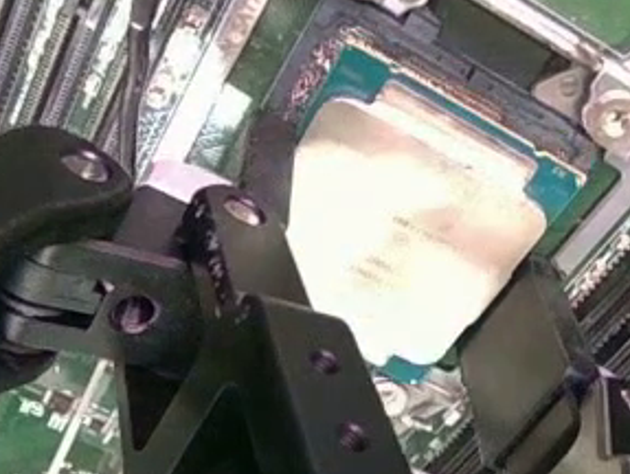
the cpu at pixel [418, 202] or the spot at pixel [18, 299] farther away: The cpu at pixel [418, 202]
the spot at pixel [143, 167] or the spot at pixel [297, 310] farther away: The spot at pixel [143, 167]
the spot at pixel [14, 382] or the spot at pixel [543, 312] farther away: The spot at pixel [543, 312]
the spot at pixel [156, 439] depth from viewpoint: 10.1 centimetres
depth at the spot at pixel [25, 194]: 9.6 centimetres
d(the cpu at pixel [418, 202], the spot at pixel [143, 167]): 5.0 centimetres
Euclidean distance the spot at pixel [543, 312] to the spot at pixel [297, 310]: 5.9 centimetres
